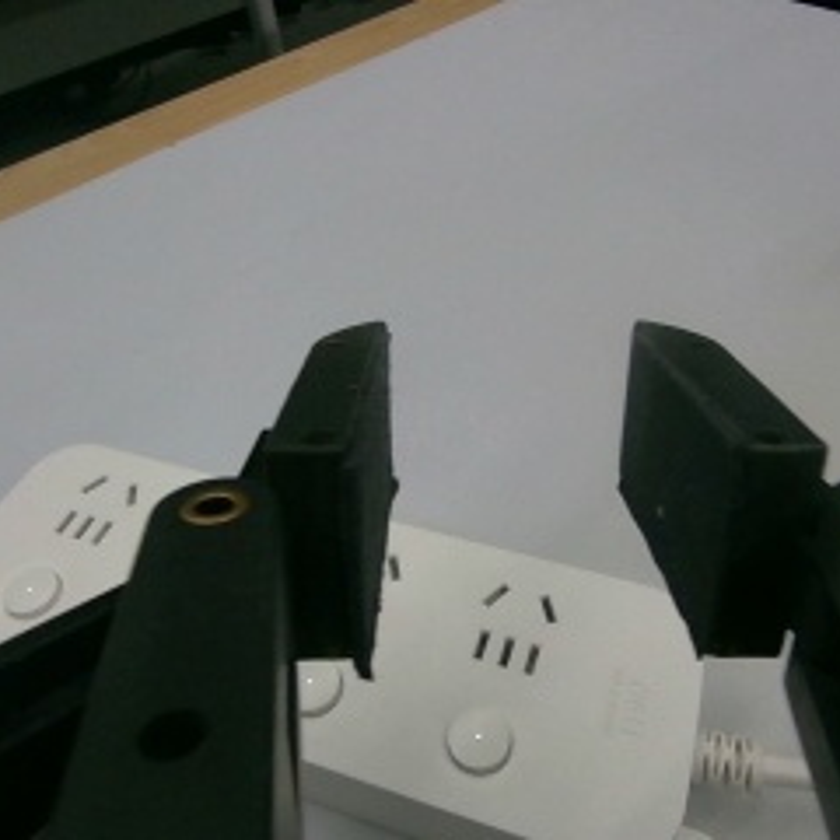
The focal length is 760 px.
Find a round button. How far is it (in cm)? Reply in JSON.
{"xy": [477, 740], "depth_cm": 17.3}
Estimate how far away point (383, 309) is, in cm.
32.8
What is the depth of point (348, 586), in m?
0.082
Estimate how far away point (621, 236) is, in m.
0.355
